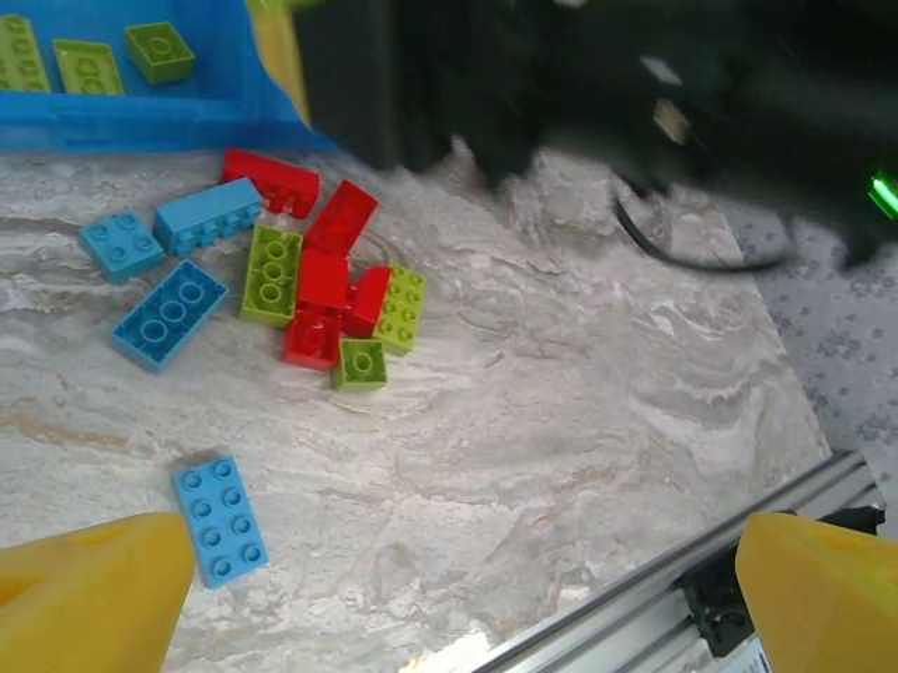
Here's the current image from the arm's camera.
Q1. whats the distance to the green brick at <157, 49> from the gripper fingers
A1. Roughly 0.425 m.

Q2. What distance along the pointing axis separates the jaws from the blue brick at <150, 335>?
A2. Roughly 0.215 m.

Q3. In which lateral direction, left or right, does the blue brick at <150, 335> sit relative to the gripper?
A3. Left.

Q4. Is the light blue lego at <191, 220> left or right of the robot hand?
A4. Left.

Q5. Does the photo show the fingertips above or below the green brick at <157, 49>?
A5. Below.

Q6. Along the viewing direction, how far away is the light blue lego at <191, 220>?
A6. Roughly 0.334 m.

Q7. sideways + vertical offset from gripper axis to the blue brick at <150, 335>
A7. Left: 0.180 m; down: 0.064 m.

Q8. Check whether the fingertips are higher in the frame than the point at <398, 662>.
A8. Yes.

